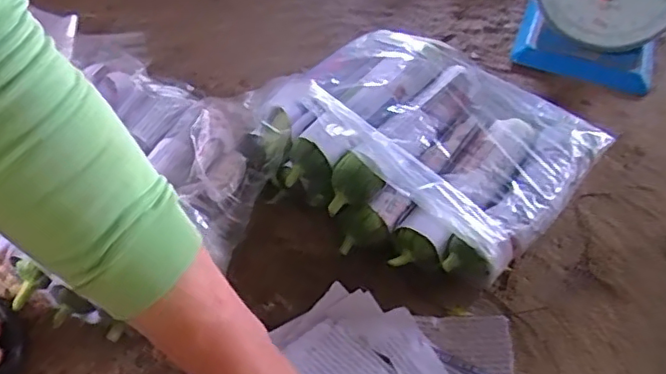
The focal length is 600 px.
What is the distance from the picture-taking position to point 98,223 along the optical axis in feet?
1.063

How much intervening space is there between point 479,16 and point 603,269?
0.480m

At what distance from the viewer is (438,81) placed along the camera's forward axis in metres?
0.673

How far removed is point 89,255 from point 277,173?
34.1 cm

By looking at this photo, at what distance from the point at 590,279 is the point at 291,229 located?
31.6 cm

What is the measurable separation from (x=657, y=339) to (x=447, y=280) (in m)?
0.209

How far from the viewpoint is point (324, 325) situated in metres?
0.567

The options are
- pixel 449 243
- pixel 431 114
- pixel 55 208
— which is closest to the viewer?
pixel 55 208

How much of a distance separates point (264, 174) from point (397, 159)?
14.4 cm

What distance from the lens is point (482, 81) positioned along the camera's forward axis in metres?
0.708

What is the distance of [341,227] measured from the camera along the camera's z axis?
637 mm

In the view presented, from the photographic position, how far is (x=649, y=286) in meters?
0.619

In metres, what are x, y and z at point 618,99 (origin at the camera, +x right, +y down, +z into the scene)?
(0.375, -0.115, 0.786)

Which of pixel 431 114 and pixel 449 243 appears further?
pixel 431 114

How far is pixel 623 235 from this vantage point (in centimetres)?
65.6

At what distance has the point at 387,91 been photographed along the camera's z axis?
0.650 m

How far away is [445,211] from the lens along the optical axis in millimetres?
568

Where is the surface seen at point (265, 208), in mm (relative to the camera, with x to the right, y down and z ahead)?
(-76, 24, 672)

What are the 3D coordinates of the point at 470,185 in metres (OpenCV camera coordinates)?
(0.140, -0.002, 0.611)

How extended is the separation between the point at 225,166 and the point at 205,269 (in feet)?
0.918

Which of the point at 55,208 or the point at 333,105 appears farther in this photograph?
the point at 333,105

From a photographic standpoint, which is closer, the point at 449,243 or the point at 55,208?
the point at 55,208

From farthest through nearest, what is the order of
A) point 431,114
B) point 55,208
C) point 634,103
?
point 634,103 > point 431,114 > point 55,208
